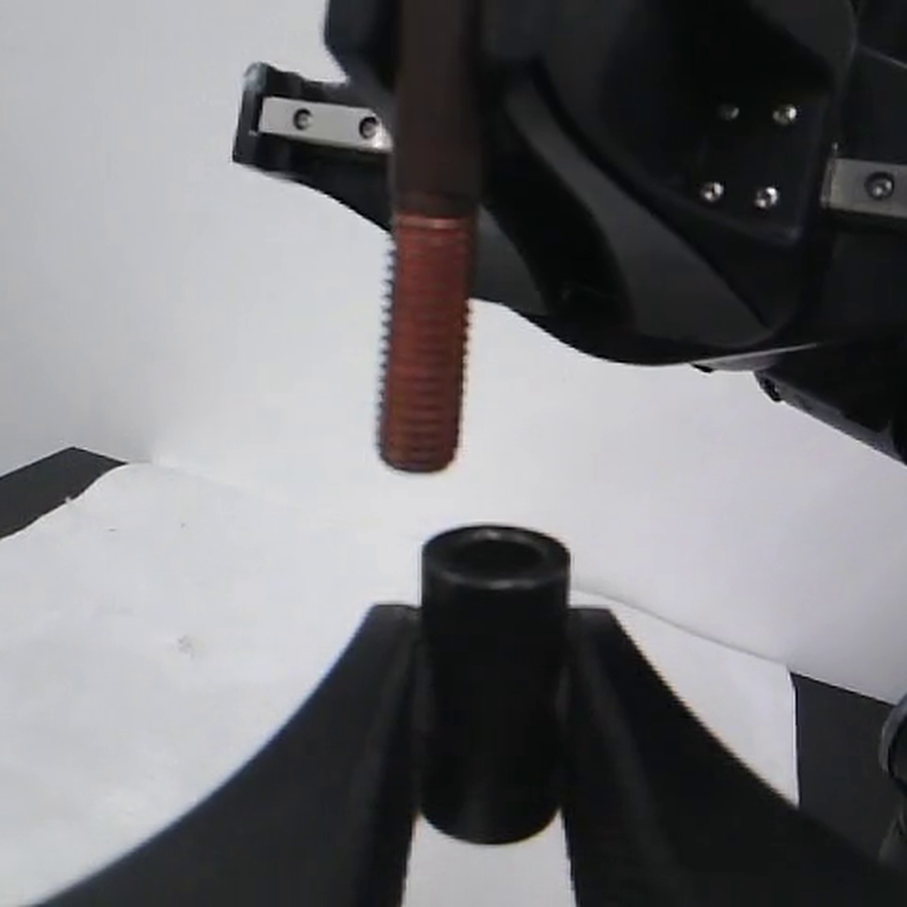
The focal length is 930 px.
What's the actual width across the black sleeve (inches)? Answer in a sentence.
The estimated width of the black sleeve is 0.6 inches.

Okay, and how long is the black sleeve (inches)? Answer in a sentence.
Measured end to end, the black sleeve is approximately 1.4 inches.

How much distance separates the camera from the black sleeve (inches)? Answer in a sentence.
Measured from the camera, the black sleeve is 3.9 inches away.

